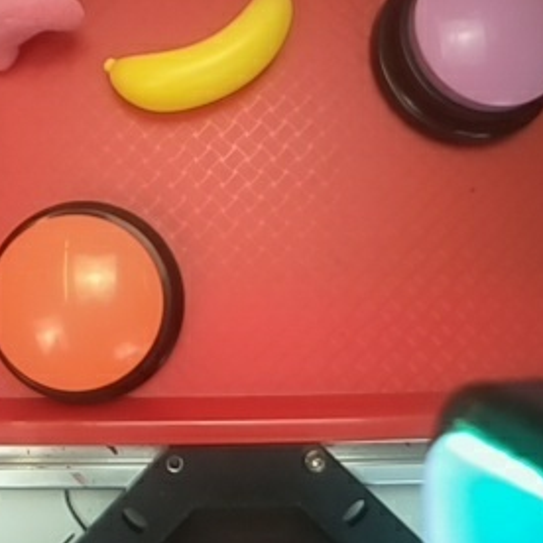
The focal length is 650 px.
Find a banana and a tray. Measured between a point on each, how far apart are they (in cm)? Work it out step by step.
Banana: at (205, 58), depth: about 27.7 cm
Tray: at (380, 307), depth: about 29.2 cm
Offset in the image plane: about 13.4 cm
Depth offset = 29.2 - 27.7 = 1.5 cm
Distance = sqrt(offset in the image plane^2 + depth offset^2) = sqrt(13.4^2 + 1.5^2) = 13.5 cm
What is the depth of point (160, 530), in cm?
26.4
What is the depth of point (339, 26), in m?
0.302
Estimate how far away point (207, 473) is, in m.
0.270
